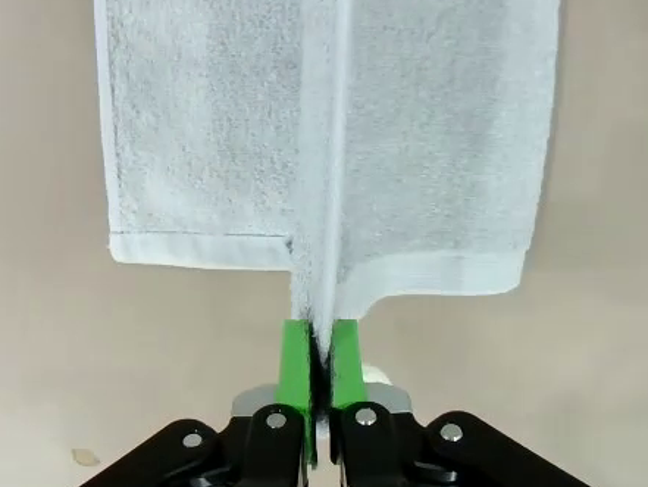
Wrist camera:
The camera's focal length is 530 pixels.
farther one between the spot at pixel <219, 374> and the spot at pixel <401, 122>: the spot at pixel <219, 374>
more remote of the spot at pixel <237, 259> and the spot at pixel <447, 58>: the spot at pixel <237, 259>
depth of the spot at pixel <85, 225>: 234 millimetres
the spot at pixel <143, 72> camera range: 206 millimetres
the spot at pixel <187, 202> camera distance: 229 millimetres
